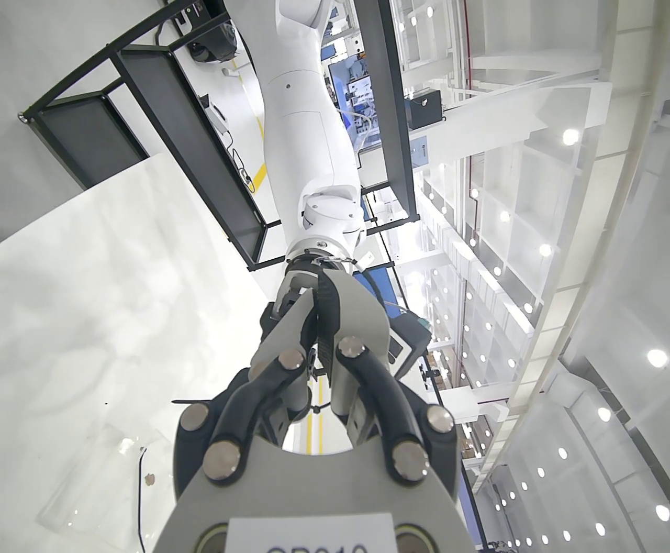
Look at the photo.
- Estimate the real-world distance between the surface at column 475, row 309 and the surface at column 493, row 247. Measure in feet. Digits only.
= 4.8
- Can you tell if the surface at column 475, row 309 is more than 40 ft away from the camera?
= No.
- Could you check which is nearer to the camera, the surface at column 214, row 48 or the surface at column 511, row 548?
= surface at column 214, row 48
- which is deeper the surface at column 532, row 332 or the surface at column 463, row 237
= surface at column 463, row 237
